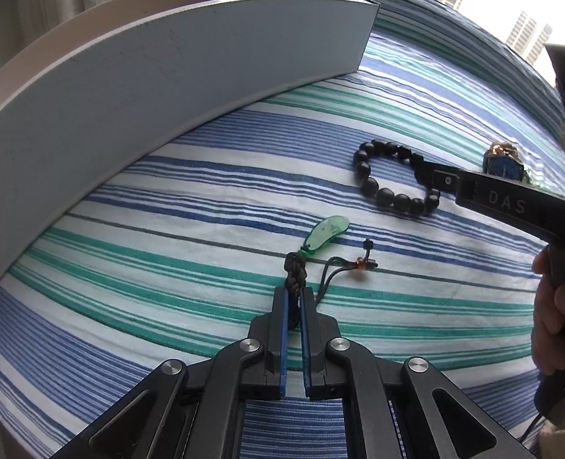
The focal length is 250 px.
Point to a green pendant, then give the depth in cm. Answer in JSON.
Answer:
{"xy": [326, 234], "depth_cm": 14.4}

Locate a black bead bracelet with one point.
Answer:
[391, 197]

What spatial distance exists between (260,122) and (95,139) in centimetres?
12.7

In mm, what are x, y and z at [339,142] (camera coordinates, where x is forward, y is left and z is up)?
(189, -45, 69)

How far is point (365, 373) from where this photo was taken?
0.199 feet

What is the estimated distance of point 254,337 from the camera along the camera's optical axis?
8.4 cm

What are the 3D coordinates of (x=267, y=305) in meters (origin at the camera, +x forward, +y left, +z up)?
(0.127, 0.008, -0.039)

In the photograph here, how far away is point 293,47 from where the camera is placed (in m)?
0.173

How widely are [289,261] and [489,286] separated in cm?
16.0

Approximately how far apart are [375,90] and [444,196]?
0.147m

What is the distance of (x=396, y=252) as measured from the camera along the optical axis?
149 mm

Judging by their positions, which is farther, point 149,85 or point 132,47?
point 149,85

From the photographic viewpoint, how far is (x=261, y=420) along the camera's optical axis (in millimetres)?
98

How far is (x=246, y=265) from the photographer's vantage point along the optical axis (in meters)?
0.135

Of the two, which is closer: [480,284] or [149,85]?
[149,85]

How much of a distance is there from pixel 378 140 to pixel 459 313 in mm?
144

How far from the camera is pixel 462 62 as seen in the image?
38.6 cm

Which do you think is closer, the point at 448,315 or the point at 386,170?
the point at 448,315

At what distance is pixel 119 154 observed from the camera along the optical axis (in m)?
0.144
